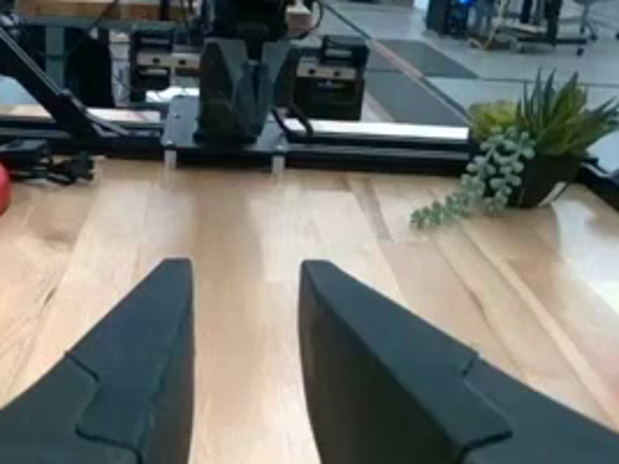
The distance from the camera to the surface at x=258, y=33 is 0.672 meters.
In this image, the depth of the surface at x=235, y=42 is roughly 0.680 meters.
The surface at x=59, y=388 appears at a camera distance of 0.066 meters.
